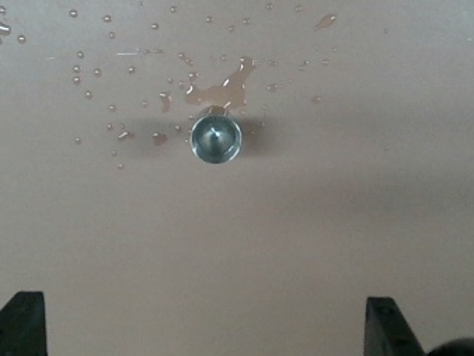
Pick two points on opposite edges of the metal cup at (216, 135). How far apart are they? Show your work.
Actual size ≈ 4.8 cm
Endpoints: (191, 135), (241, 135)
Apparent size = 241 − 191 = 50 px
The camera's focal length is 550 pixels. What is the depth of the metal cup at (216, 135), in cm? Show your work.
Distance from the camera = focal length × actual size / apparent size = 550 × 4.8 / 50 = 52.8 cm
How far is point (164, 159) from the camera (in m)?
0.629
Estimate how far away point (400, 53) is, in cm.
62.6
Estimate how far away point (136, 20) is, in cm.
60.6
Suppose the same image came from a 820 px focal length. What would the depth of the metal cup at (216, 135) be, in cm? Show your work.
Distance from the camera = focal length × actual size / apparent size = 820 × 4.8 / 50 = 78.7 cm
